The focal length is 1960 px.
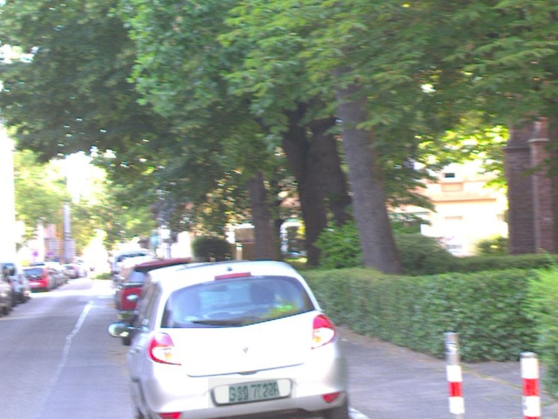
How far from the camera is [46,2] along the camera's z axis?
1753 inches

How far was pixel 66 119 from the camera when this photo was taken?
5455cm

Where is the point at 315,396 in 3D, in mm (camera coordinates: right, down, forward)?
(294, 1477, 15634)

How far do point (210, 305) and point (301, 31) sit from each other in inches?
420

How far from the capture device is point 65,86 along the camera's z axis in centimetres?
4597

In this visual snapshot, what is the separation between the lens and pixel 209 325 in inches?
624

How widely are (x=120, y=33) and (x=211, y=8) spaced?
15604 millimetres

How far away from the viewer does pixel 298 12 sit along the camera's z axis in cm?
2946

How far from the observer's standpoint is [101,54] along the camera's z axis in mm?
45504

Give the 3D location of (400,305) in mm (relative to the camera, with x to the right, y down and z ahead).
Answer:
(1820, 1416, 29317)

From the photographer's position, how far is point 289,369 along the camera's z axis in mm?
15652

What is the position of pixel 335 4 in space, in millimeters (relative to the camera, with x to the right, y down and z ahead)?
(768, -2768, 26815)

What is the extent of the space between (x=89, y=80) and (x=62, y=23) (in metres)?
1.71

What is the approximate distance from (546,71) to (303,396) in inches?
314

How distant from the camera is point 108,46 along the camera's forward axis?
1745 inches

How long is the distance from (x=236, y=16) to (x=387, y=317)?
17.0ft

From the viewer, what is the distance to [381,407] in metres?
18.3
